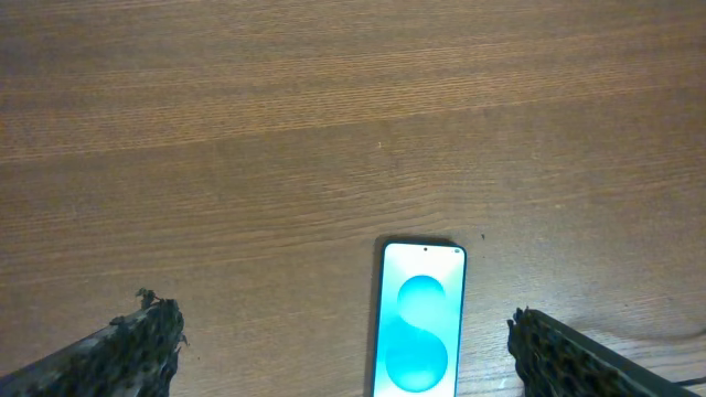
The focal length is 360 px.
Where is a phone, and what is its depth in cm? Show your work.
Pixel: (423, 269)
Endpoints: (378, 317), (460, 323)
Span in pixels = sqrt((460 - 378)**2 + (323 - 317)**2) = 82 px
Real span ~ 7.5 cm
Distance = focal length * real span / span in pixels = 360 * 7.5 / 82 = 32.9 cm
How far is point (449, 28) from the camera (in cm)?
33.6
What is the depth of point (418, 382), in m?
0.315
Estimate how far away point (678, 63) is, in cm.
36.4
